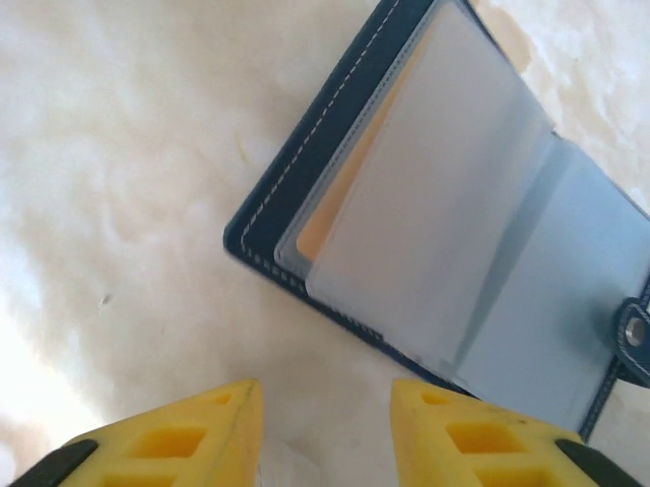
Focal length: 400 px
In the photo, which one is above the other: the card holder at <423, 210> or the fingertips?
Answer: the card holder at <423, 210>
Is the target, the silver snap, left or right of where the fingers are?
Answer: right
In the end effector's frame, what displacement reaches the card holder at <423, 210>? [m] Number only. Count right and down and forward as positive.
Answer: (0.029, -0.031, 0.043)
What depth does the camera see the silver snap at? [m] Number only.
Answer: 0.136
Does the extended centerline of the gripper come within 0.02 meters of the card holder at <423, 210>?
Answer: no
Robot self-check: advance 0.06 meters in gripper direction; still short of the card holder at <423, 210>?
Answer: no
